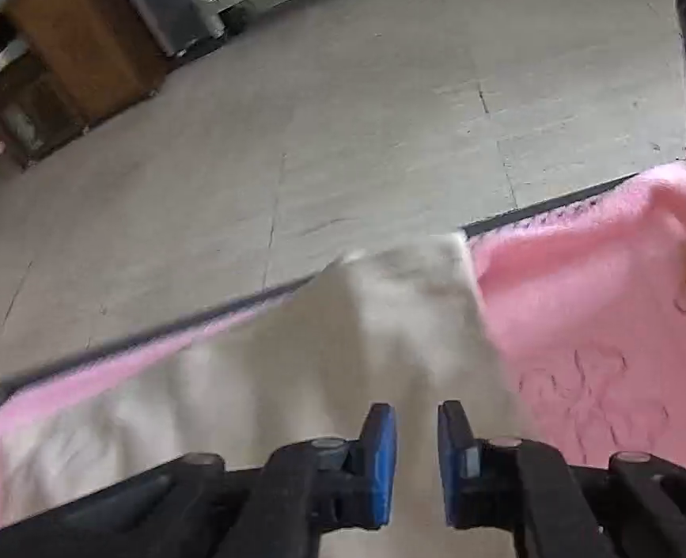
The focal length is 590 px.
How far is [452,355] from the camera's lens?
0.30 metres

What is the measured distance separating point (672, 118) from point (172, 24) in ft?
5.72

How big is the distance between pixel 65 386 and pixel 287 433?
0.23 metres

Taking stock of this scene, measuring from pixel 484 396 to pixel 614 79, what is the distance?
0.95 meters

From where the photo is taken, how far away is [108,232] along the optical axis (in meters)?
1.47

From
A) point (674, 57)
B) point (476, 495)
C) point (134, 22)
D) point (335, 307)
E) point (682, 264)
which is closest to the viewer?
point (476, 495)

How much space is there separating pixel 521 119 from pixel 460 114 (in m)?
0.13

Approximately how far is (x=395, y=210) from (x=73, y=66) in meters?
1.55

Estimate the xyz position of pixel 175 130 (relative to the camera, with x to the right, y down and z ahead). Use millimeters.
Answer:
(-513, -443, 1695)

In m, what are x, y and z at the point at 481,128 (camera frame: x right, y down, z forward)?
(0.255, -0.283, 1.059)

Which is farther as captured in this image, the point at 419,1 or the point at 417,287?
the point at 419,1

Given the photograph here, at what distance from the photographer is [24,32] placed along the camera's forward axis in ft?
5.86

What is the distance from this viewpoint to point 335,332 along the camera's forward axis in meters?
0.34

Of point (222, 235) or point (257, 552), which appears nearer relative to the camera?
point (257, 552)

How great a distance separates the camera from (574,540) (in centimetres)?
6.3

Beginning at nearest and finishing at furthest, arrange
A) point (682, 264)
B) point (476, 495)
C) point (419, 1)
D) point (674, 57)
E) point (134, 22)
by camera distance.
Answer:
point (476, 495) → point (682, 264) → point (674, 57) → point (419, 1) → point (134, 22)

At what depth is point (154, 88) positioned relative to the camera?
6.610 ft

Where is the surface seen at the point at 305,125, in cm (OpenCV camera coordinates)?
(-9.3, -35.7, 134.9)

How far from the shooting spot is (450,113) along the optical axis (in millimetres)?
1129

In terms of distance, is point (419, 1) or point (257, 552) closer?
point (257, 552)

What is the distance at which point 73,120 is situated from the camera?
208.2 centimetres

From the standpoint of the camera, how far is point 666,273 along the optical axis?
0.28 meters

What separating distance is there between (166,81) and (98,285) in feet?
3.45
